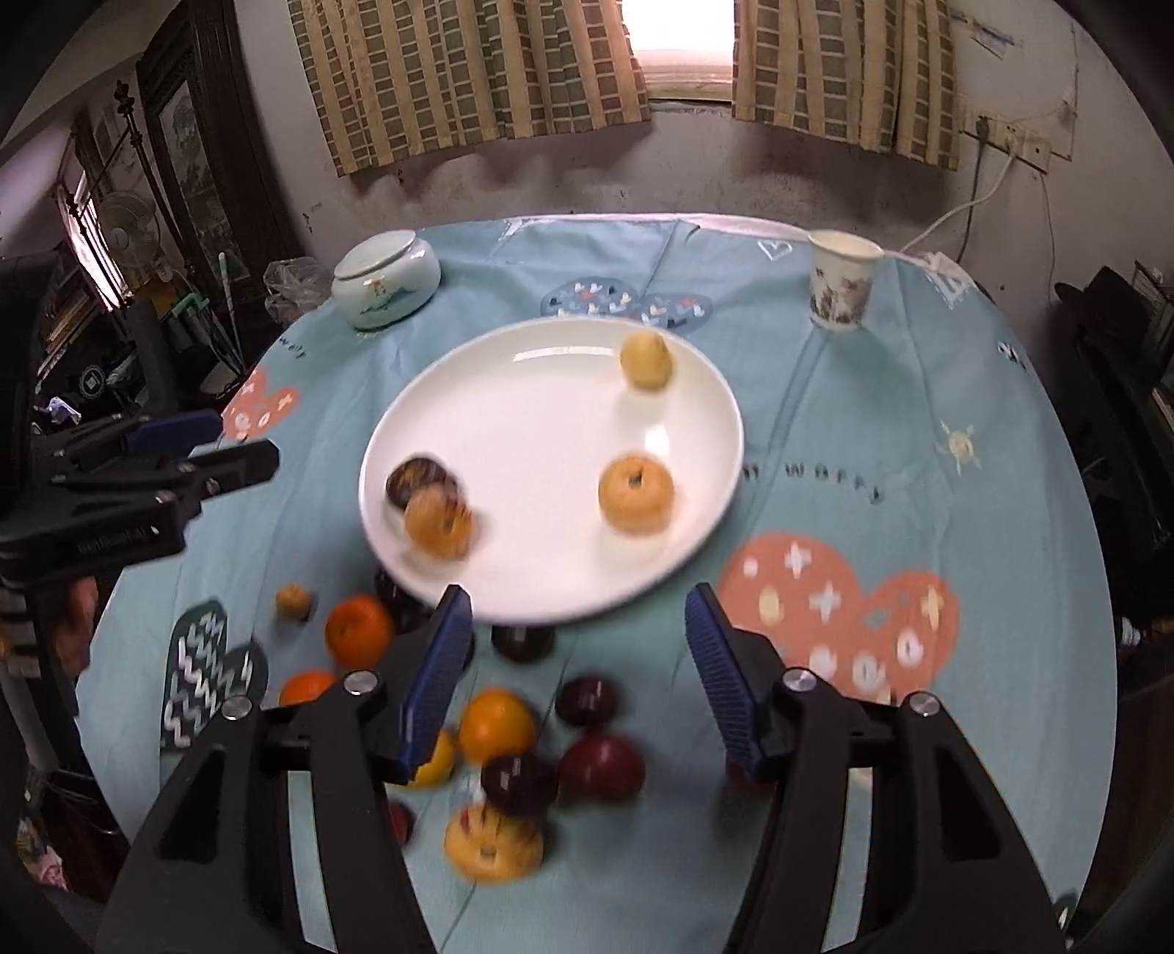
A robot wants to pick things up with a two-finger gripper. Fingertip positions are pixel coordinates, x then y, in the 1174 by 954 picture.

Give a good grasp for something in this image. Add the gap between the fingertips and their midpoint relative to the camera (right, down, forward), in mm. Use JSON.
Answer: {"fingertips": [[280, 575], [320, 632]], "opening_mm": 67, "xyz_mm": [-197, 85, 262]}

